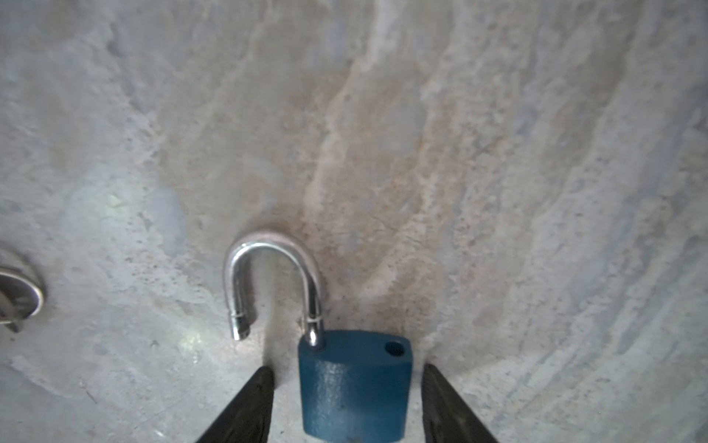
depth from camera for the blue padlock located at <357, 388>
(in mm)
79 mm
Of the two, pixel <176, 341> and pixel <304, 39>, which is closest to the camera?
Pixel <304, 39>
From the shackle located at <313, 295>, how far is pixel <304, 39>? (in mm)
66 mm
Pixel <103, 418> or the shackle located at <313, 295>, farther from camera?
Pixel <103, 418>
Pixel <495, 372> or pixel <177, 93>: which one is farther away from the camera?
Pixel <495, 372>
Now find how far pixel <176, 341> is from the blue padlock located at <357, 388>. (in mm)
68 mm
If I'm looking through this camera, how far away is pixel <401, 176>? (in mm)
72 mm
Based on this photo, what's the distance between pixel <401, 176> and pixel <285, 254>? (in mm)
41 mm
